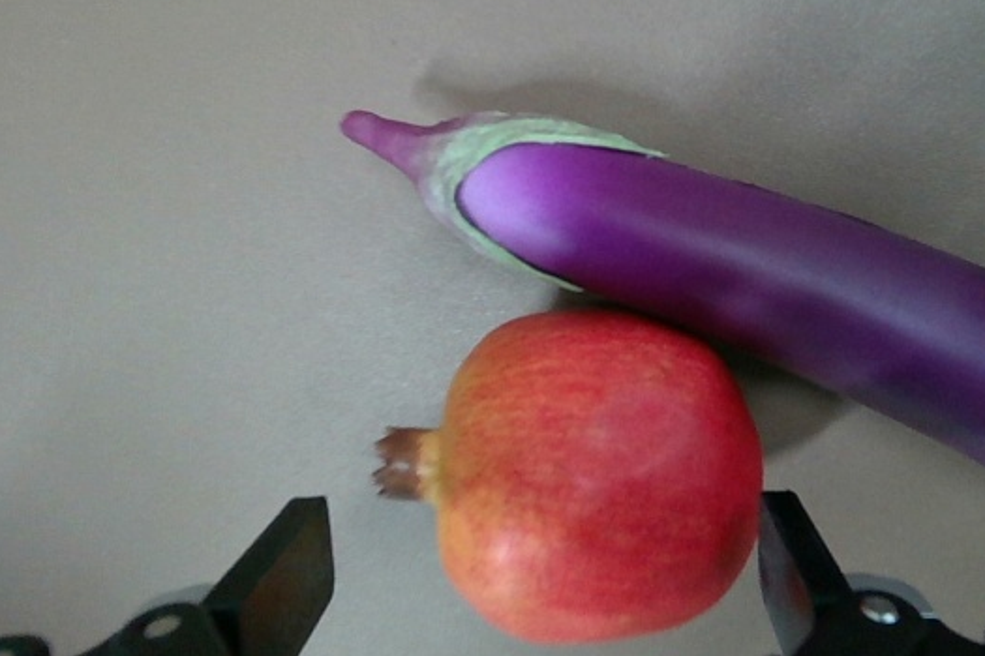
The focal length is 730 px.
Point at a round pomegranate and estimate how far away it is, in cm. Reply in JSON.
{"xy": [593, 475], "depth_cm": 13.6}
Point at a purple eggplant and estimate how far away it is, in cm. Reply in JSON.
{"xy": [833, 306], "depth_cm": 14.5}
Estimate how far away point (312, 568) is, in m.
0.138
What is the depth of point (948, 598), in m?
0.201
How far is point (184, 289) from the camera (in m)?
0.237
